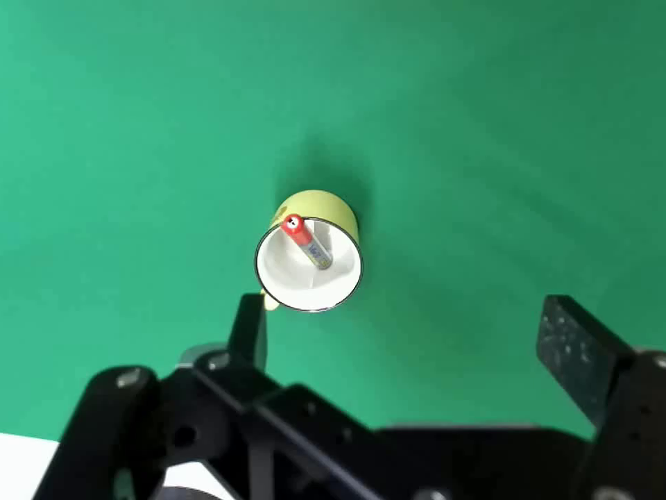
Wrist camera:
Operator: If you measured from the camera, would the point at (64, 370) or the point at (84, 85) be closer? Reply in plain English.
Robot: That would be the point at (84, 85).
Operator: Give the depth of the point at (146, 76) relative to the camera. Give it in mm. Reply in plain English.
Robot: Around 453 mm.
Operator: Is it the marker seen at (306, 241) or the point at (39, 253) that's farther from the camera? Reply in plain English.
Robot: The point at (39, 253) is further.
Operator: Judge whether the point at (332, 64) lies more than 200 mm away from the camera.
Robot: Yes
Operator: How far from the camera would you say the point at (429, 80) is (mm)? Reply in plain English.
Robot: The depth is 448 mm.
